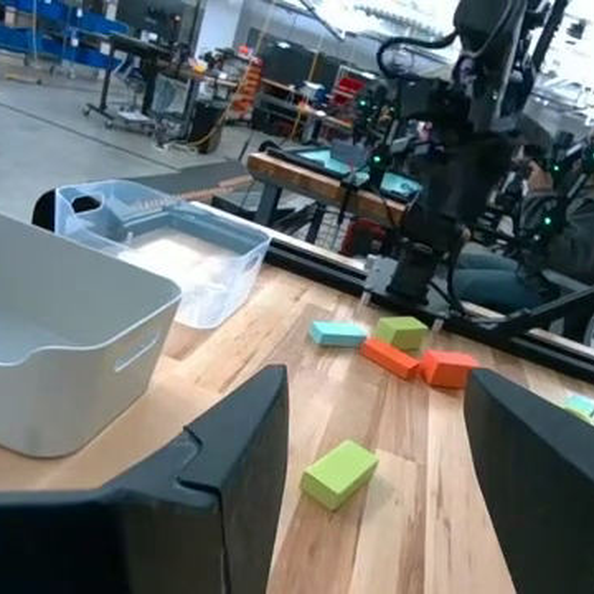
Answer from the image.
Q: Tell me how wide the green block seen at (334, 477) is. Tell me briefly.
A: About 3.1 cm.
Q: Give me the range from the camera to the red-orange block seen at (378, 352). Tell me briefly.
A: Looks like 57.7 cm.
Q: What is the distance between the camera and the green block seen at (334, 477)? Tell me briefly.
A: That's 35.1 cm.
